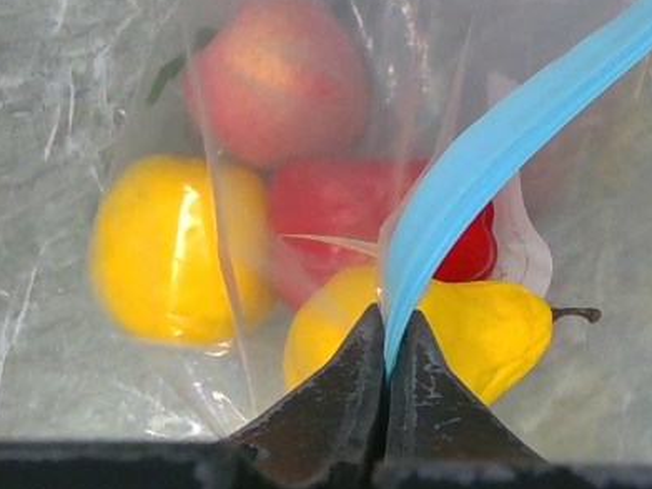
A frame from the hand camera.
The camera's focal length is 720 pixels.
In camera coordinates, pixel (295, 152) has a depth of 29 centimeters.
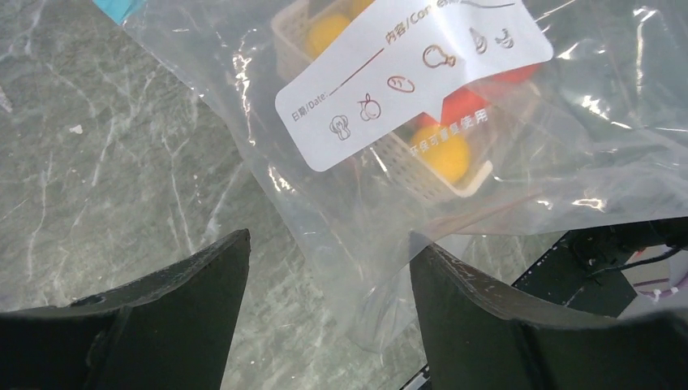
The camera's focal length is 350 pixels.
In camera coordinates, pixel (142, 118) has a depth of 40 centimeters.
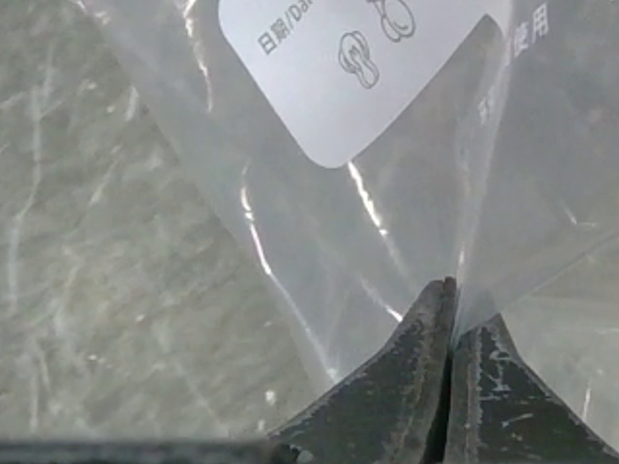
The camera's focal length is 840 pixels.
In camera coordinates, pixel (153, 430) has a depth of 40 centimeters.
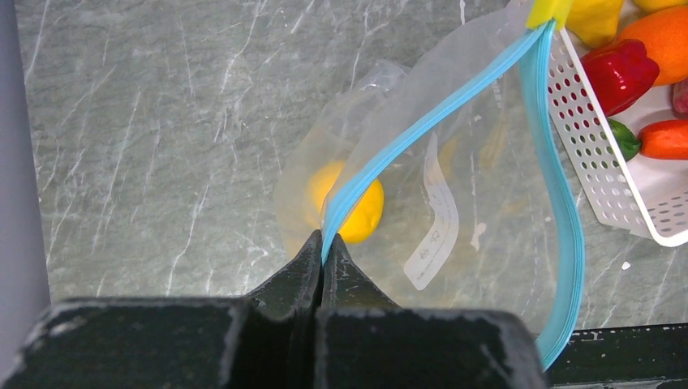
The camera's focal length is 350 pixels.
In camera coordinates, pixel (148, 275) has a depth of 41 centimeters.
